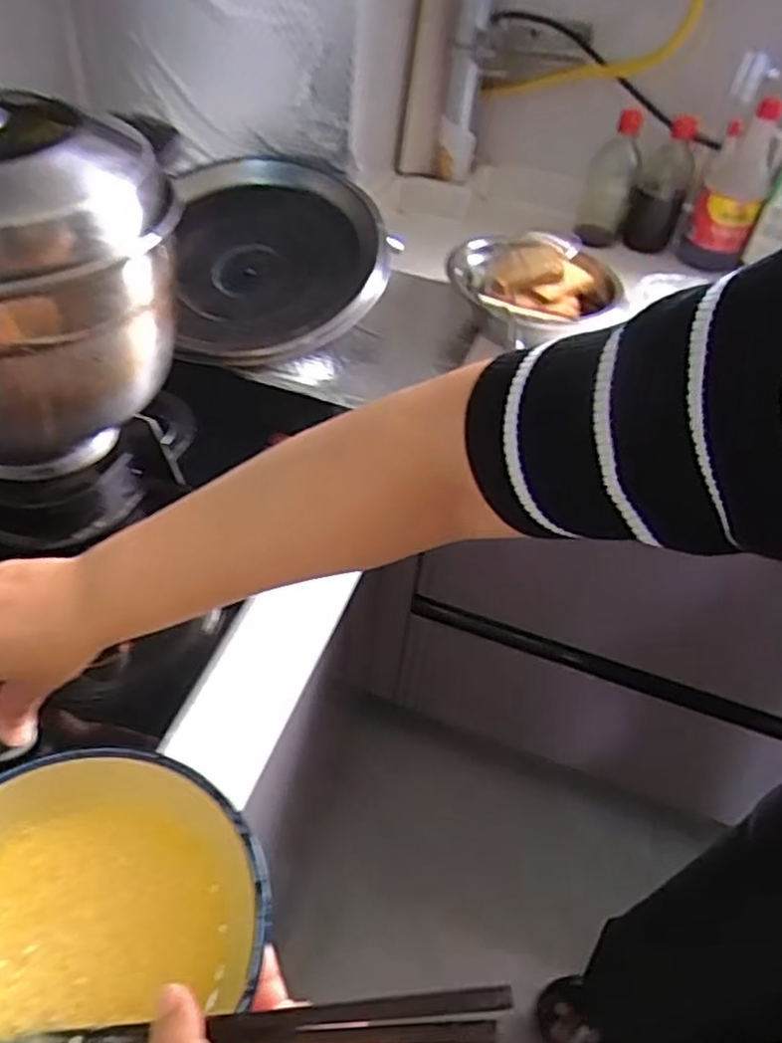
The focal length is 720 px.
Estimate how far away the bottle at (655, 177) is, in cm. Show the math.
Edges: (690, 115), (639, 253)
Real size ~ 20.8 cm
Apparent size = sqrt((690 - 639)**2 + (253 - 115)**2) = 147 px
Depth = focal length * real size / apparent size = 720 * 20.8 / 147 = 101.9 cm
